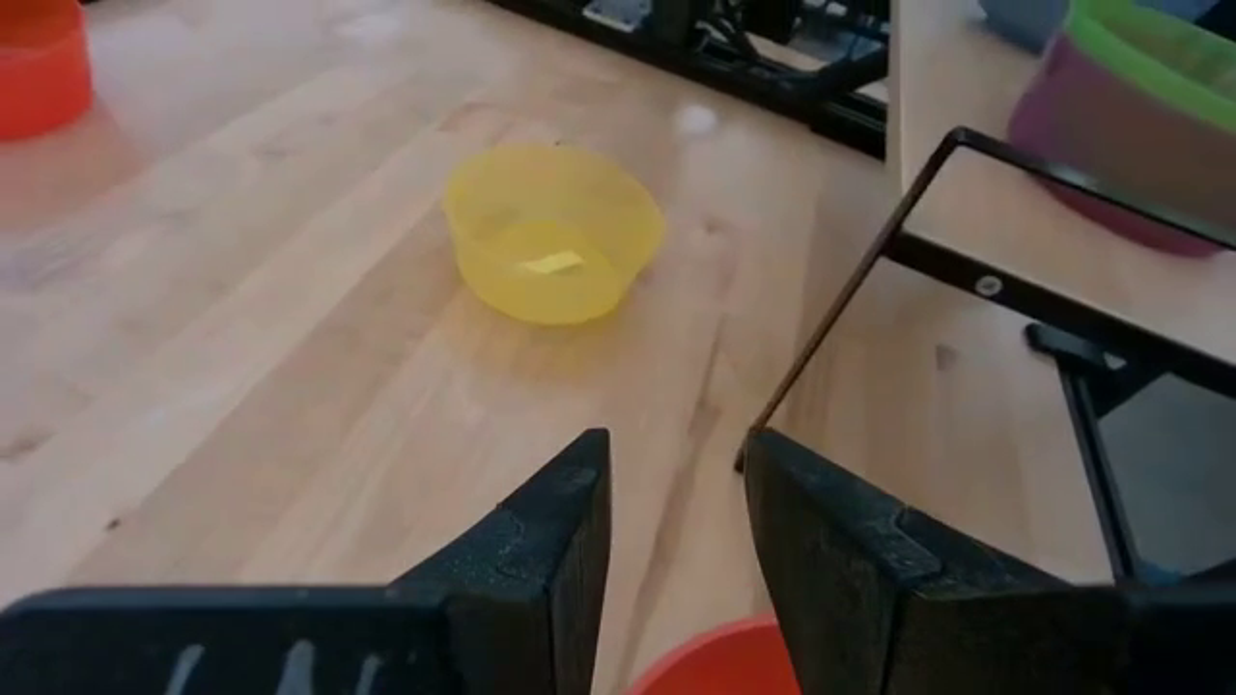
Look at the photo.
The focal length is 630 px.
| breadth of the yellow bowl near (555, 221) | 4 inches. |
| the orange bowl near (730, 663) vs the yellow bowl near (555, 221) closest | The orange bowl. |
